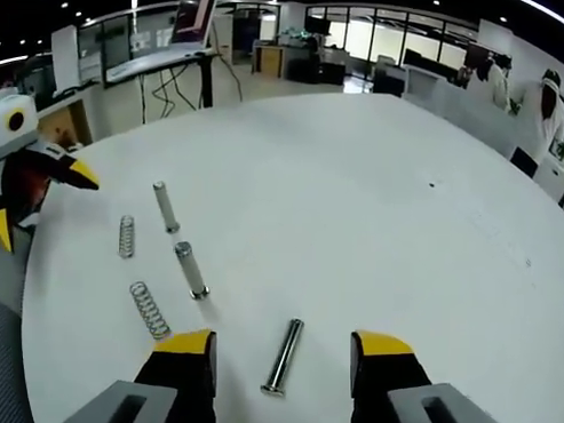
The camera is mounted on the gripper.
The range from the camera to the point at (331, 88) is 392.5 centimetres.
Depth-wise, of the point at (433, 114) and the point at (371, 41), the nearer is the point at (433, 114).
Along the camera's viewing axis, the point at (272, 276) is 20.6 centimetres out.
